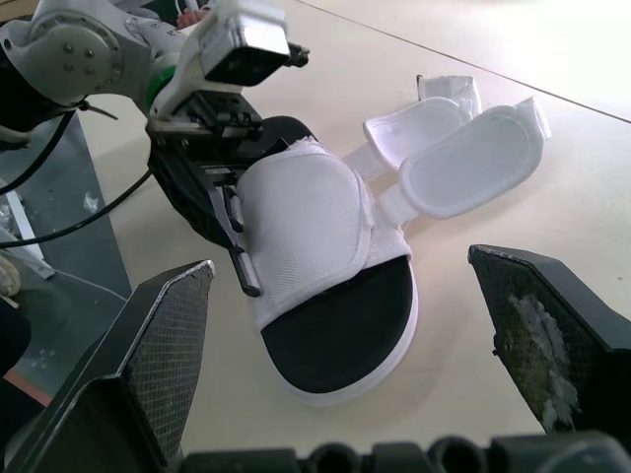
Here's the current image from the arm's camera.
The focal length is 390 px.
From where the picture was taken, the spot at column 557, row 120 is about 0.259 meters away.
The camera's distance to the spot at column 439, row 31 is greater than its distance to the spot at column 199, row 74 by 0.179 meters.
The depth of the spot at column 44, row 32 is 0.213 meters.
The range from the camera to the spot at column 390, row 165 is 0.214 meters.
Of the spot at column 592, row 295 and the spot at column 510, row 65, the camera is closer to the spot at column 592, row 295.
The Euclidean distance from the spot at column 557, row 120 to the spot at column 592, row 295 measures 0.242 meters.
